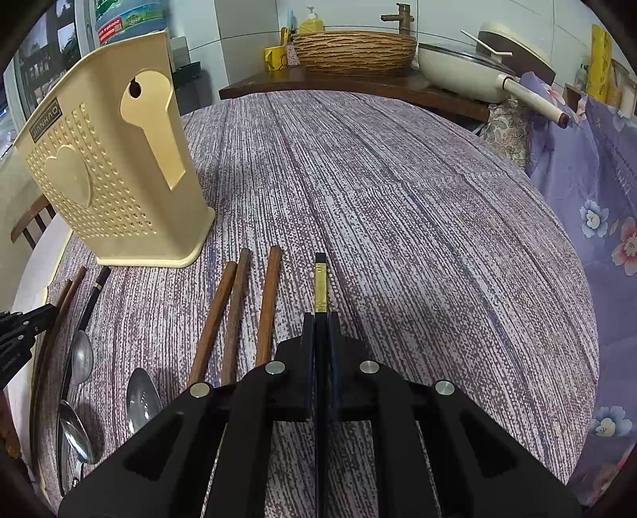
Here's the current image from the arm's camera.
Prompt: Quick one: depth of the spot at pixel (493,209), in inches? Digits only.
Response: 7.1

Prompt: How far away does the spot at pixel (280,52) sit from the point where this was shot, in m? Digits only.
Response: 0.692

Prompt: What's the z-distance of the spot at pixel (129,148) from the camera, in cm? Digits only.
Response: 8.7

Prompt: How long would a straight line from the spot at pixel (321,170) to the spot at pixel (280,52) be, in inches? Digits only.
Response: 34.1

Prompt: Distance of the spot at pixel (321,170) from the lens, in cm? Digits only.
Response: 22.0

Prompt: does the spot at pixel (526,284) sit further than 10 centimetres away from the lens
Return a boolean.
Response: true

